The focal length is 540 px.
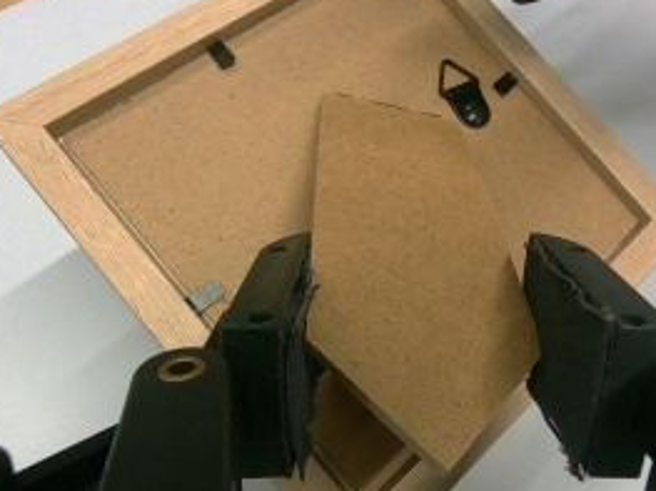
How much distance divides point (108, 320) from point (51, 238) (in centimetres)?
4.4

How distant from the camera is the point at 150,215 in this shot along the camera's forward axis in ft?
0.365

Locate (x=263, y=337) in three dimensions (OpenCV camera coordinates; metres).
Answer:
(-0.008, 0.011, 0.065)

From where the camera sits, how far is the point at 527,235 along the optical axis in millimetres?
125

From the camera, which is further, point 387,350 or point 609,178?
point 609,178

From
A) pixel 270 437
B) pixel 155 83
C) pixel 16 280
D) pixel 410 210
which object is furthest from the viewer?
pixel 16 280

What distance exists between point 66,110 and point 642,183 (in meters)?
0.134

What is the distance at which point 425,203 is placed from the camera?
0.102 meters

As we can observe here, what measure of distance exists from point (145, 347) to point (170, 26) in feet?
0.299

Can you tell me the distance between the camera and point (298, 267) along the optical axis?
3.20 inches

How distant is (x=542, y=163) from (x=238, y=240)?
0.079 m

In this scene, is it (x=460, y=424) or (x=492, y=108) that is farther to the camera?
(x=492, y=108)

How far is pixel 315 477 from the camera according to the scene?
97mm

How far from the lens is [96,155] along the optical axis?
0.113 m

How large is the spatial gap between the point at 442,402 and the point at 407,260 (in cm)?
2.5

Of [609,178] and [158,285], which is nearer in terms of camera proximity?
[158,285]

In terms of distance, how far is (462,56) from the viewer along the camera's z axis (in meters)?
0.142

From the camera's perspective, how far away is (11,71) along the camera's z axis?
25.5 cm

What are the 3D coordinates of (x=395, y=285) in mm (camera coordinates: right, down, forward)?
(11, 6, 86)

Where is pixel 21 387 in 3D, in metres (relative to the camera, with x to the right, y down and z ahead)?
(-0.088, 0.041, 0.162)

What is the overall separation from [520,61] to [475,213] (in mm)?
61

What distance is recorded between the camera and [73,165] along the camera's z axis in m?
0.108

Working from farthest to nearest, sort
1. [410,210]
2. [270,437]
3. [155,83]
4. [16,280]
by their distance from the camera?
[16,280], [155,83], [410,210], [270,437]
